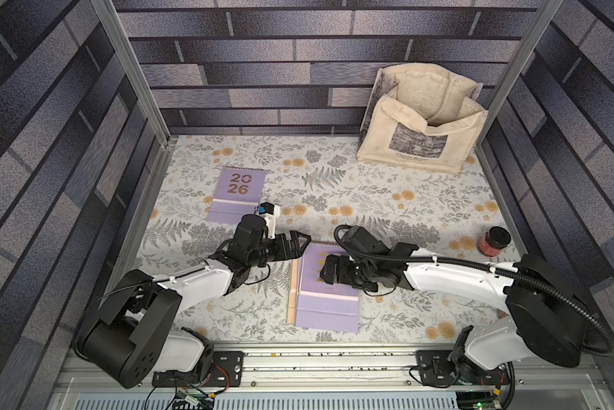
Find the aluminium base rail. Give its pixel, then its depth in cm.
(388, 381), 74.5 cm
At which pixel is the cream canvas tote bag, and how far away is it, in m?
(429, 117), 1.135 m
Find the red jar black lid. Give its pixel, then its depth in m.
(495, 239), 0.876 m
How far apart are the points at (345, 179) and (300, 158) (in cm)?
18.2
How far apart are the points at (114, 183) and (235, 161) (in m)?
0.38
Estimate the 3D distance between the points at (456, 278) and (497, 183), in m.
0.78
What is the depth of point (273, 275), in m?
0.90
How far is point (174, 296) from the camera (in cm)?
46.1
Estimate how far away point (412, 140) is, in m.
1.05
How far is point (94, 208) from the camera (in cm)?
86.1
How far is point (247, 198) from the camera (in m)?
1.06
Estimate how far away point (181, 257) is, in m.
0.93
